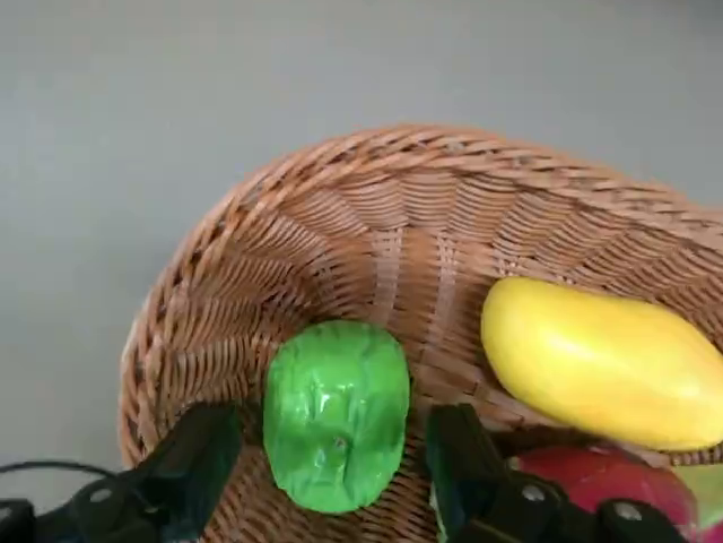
Which is closest to the camera between the point at (257, 490) and the point at (530, 153)? Answer in JSON. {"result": "point at (530, 153)"}
What's the distance from my viewpoint to the wicker basket located at (435, 157) in m? Roughly is fine. Answer in JSON. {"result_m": 0.17}
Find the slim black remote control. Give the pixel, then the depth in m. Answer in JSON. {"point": null, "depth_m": null}
Locate the yellow fruit and estimate the distance from the camera (m). Answer in JSON. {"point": [606, 363], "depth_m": 0.18}
Does the pink dragon fruit appear deeper in the image than the point at (577, 86)? Answer in JSON. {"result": false}
